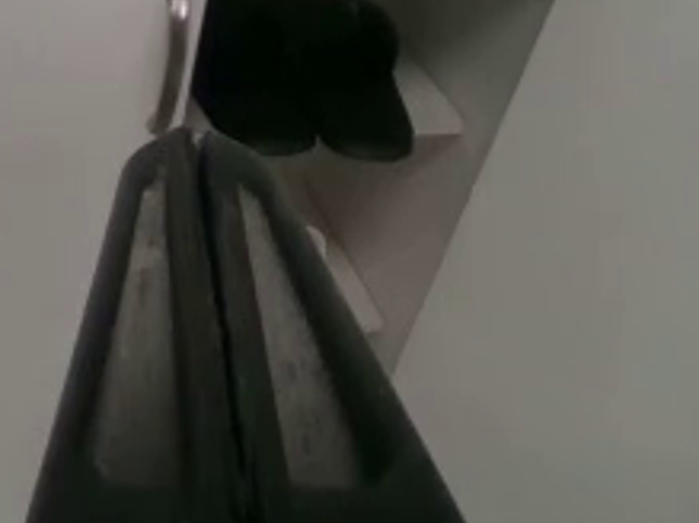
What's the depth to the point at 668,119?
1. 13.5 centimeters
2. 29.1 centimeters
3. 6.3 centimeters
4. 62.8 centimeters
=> 4.
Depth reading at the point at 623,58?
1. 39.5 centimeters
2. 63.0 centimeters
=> 2.
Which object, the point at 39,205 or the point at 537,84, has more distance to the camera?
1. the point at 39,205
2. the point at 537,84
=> 2.
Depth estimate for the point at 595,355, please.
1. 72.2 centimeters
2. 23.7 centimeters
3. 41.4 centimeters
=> 1.
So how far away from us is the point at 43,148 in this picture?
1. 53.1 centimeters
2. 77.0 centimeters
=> 1.
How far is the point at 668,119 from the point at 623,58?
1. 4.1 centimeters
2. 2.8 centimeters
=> 1.
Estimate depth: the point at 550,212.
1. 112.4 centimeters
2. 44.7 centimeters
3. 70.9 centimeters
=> 3.
